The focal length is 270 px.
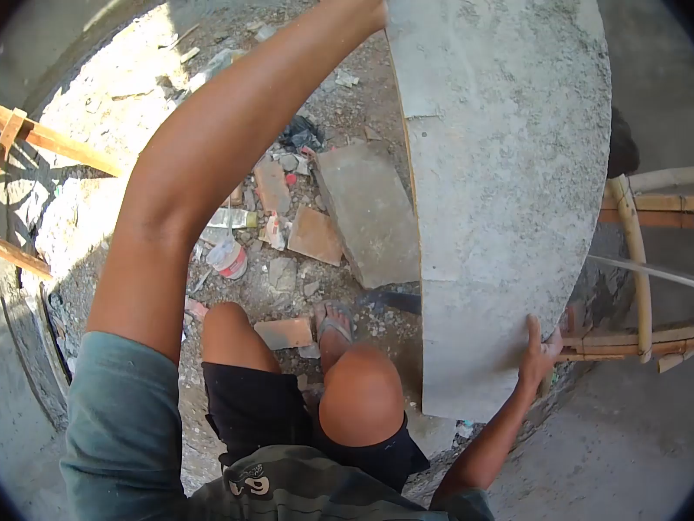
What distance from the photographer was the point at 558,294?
0.294 m

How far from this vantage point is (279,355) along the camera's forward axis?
72.1cm

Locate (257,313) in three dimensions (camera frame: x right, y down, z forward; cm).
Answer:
(-25.1, 14.8, 71.2)

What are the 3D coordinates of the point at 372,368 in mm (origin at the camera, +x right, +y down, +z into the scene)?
(29, 124, 288)

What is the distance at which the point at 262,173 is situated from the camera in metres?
0.658

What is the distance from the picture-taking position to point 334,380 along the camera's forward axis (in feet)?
0.990

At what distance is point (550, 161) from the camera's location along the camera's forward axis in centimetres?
20.8

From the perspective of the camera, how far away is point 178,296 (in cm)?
15.5

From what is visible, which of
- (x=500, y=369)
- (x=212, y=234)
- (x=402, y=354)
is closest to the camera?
(x=500, y=369)

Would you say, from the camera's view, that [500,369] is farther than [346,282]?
No

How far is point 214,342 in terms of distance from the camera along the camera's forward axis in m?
0.453

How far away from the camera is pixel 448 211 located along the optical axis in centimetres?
30.1

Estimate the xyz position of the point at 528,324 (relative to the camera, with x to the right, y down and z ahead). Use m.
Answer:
(0.284, 0.099, 0.338)

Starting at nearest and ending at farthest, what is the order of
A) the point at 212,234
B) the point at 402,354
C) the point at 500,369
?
the point at 500,369
the point at 212,234
the point at 402,354

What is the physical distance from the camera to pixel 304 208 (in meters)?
0.696

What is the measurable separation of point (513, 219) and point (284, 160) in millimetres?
603

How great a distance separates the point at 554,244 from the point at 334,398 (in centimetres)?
33.3

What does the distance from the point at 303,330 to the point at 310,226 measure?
274 mm

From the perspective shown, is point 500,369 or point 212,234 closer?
point 500,369

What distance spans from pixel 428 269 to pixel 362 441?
0.820 feet

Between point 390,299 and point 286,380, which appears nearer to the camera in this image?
point 286,380

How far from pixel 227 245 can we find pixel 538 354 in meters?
0.730

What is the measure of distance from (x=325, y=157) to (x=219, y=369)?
1.859ft
